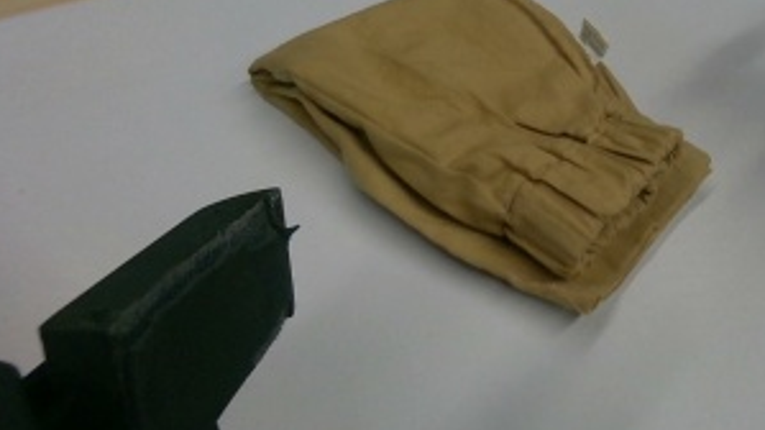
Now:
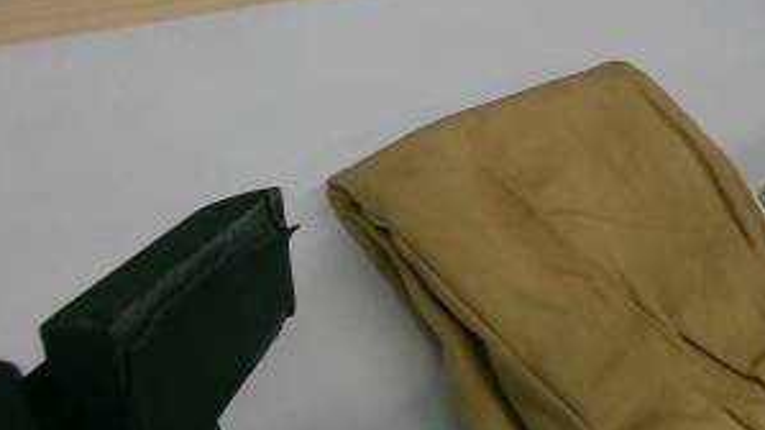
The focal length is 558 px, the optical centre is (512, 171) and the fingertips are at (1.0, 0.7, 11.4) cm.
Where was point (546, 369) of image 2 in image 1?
[404, 133]
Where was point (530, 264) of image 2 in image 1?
[403, 97]
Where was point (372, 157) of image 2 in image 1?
[279, 47]
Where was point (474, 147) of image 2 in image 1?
[357, 35]
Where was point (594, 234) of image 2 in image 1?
[450, 73]
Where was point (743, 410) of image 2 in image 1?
[547, 144]
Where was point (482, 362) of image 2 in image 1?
[364, 143]
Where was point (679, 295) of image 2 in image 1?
[515, 102]
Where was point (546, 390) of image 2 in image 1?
[403, 144]
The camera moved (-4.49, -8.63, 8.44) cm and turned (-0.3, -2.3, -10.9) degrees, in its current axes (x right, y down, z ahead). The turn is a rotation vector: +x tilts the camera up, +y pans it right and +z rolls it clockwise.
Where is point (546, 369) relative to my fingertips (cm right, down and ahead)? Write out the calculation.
Match in image 1: (404, 133)
Lens distortion: small
Without the rotation = (404, 133) rotated by (0.3, 2.3, 10.9) degrees = (436, 113)
Disparity in y = 113 - 369 = -256 px
Pixels from centre = 113 - 171 = -58 px
Depth = (focal length · move down - pixels from centre · move ahead) / disparity = (558 · (-8.63) - (-58) · 8.44) / (-256) = (-4815.54 - (-489.52)) / (-256) = -4326.02 / (-256) = 16.9 cm
Right of the camera = (x - centre x) · depth / focal length = (546 - 512) · 16.9 / 558 = 1.0 cm
Down from the camera = (y - centre y) · depth / focal length = (369 - 171) · 16.9 / 558 = 6.0 cm
Offset = (right, down, depth) - fingertips = (1.0, 6.0, 16.9) - (1.0, 0.7, 11.4) = (0.0, 5.3, 5.5) cm
Between the fingers? no
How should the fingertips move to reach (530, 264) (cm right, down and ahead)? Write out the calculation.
Match in image 1: (403, 97)
Lens distortion: small
Without the rotation = (403, 97) rotated by (0.3, 2.3, 10.9) degrees = (442, 77)
Disparity in y = 77 - 264 = -187 px
Pixels from centre = 77 - 171 = -94 px
Depth = (focal length · move down - pixels from centre · move ahead) / disparity = (558 · (-8.63) - (-94) · 8.44) / (-187) = (-4815.54 - (-793.36)) / (-187) = -4022.18 / (-187) = 21.5 cm
Right of the camera = (x - centre x) · depth / focal length = (530 - 512) · 21.5 / 558 = 0.7 cm
Down from the camera = (y - centre y) · depth / focal length = (264 - 171) · 21.5 / 558 = 3.6 cm
Offset = (right, down, depth) - fingertips = (0.7, 3.6, 21.5) - (1.0, 0.7, 11.4) = (-0.3, 2.9, 10.1) cm
Between the fingers? no
